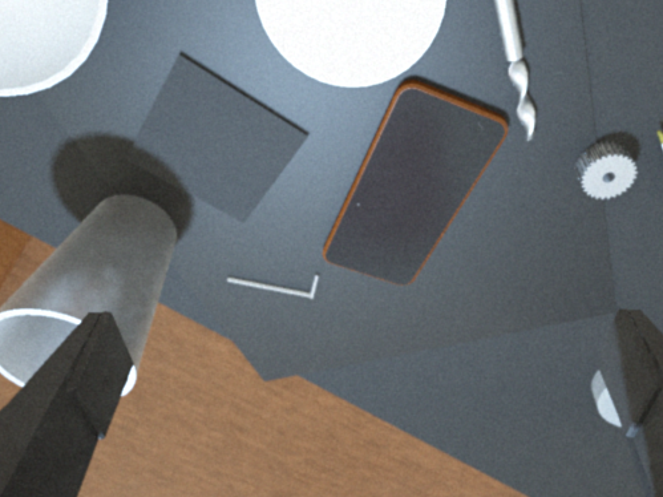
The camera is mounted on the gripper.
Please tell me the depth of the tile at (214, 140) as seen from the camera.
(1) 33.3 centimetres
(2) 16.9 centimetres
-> 1
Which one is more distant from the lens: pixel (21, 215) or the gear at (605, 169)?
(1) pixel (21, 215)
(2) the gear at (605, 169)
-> 1
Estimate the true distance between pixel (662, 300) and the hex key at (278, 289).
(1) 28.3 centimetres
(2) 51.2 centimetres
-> 1
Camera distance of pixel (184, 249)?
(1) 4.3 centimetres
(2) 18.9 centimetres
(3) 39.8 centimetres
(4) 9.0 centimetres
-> 3
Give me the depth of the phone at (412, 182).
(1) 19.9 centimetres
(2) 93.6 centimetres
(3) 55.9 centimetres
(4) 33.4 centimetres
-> 4
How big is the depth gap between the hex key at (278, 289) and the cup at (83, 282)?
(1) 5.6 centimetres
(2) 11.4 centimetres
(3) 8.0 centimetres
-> 2
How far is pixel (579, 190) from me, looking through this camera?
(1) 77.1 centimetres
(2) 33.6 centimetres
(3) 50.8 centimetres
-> 2
